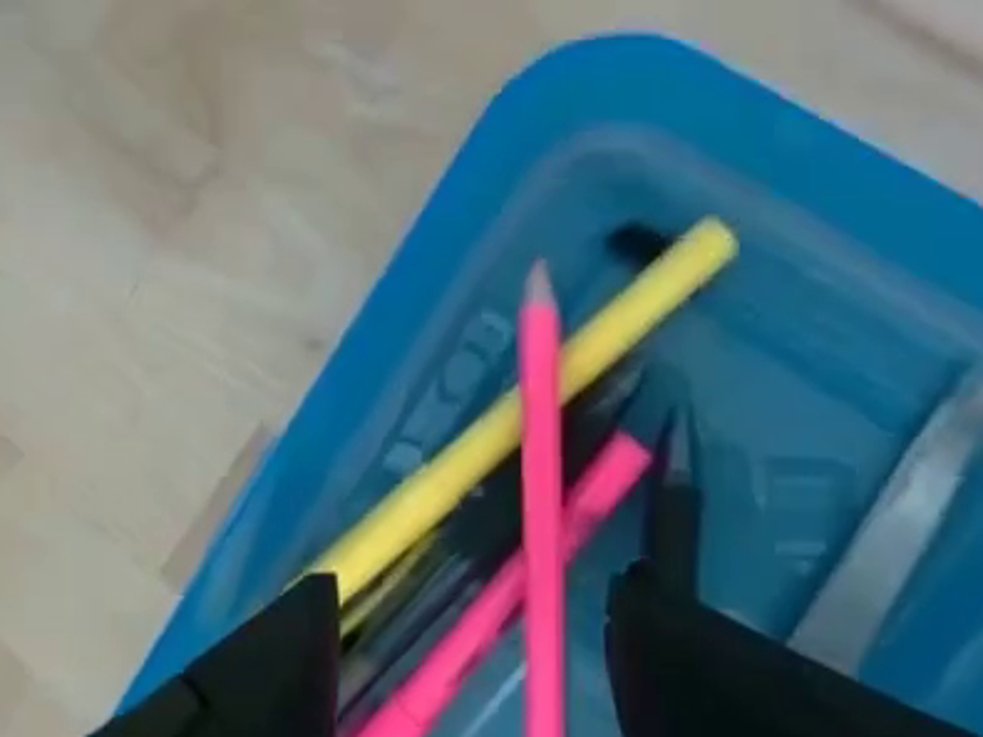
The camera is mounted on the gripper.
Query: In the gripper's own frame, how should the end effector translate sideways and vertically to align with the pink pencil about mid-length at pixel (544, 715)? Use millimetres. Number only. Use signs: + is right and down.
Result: (18, 40)
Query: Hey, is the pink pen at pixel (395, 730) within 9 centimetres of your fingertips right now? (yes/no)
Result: Yes
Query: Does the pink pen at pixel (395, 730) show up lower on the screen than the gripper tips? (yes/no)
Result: Yes
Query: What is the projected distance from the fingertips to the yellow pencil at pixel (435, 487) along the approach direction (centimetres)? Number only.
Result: 5.3
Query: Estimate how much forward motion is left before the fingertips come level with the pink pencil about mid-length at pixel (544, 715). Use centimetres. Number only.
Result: 2.6
